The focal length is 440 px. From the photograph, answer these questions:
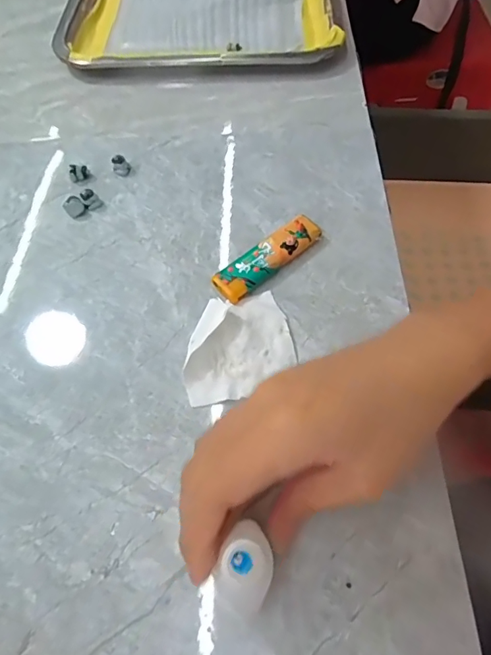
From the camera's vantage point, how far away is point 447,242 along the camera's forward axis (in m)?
0.64

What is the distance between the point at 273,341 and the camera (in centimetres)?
26.2

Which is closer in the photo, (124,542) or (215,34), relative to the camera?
(124,542)

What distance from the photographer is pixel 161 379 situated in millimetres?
260

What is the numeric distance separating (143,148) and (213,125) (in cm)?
6.1

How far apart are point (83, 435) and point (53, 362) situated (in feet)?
0.16

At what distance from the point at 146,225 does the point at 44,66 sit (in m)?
0.23

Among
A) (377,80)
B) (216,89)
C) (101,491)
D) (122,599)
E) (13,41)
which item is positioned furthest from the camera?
(377,80)

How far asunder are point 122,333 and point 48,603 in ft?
0.45

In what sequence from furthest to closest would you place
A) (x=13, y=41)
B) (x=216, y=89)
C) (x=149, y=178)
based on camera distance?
(x=13, y=41) > (x=216, y=89) > (x=149, y=178)

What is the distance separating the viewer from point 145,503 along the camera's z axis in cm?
22.9

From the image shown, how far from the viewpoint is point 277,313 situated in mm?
271

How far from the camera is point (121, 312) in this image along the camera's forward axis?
0.28 m

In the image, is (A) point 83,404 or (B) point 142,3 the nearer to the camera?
(A) point 83,404

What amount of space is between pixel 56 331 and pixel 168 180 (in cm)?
13.9

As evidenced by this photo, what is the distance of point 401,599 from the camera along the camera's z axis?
0.20 meters

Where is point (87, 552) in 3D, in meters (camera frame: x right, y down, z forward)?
(-0.073, 0.106, 0.221)

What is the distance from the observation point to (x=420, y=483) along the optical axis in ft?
0.72

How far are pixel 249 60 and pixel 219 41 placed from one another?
52mm

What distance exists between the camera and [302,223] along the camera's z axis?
29.4cm

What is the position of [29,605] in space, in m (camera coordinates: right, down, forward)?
(-0.096, 0.124, 0.212)

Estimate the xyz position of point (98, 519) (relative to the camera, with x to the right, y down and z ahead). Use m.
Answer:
(-0.071, 0.093, 0.227)

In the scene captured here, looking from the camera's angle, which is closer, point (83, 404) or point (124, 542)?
point (124, 542)
